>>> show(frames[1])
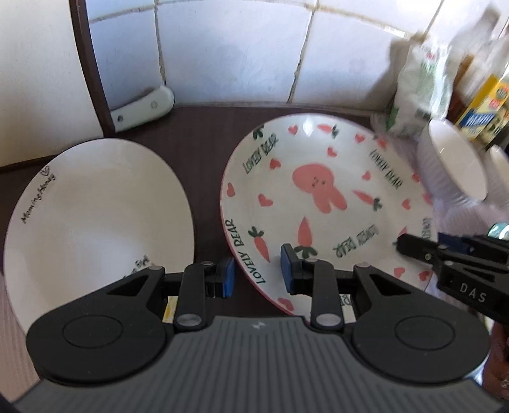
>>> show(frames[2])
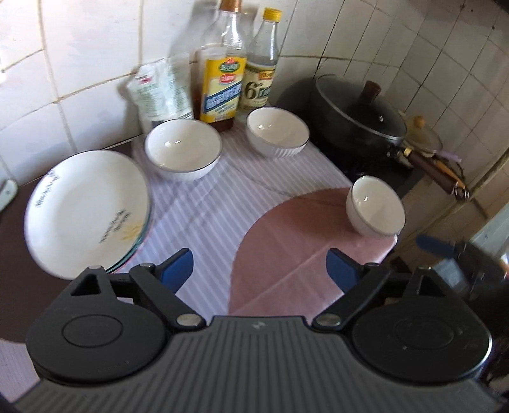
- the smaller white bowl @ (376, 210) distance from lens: 0.403 m
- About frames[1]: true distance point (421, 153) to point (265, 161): 0.178 m
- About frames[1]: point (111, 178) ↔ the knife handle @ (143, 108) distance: 0.078 m
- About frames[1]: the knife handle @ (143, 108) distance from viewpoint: 0.205 m
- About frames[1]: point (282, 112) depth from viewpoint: 0.260 m
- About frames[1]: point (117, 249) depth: 0.165 m
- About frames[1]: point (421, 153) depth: 0.217 m
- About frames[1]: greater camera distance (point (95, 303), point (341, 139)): Point (341, 139)
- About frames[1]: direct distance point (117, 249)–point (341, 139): 0.223 m
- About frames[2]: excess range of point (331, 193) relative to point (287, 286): 0.120 m
